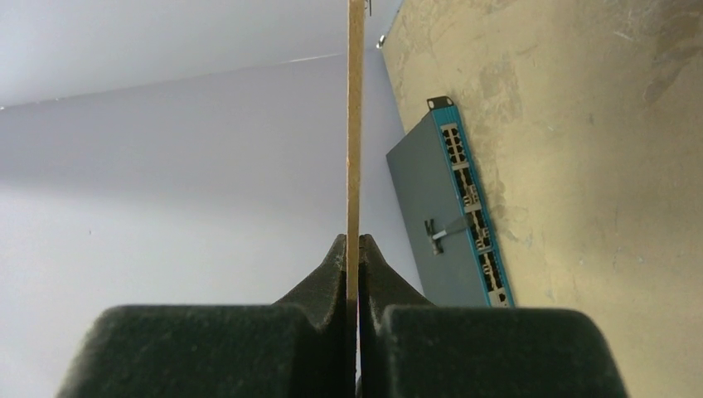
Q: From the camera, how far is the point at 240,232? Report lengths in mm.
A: 780 millimetres.
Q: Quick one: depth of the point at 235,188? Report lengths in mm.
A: 786 millimetres.
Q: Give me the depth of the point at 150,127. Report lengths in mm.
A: 763 millimetres.
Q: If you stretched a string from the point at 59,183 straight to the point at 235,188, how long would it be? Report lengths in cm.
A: 34.4 centimetres.
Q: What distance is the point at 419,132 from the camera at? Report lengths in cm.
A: 62.0 centimetres.
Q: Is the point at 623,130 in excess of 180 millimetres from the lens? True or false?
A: True.
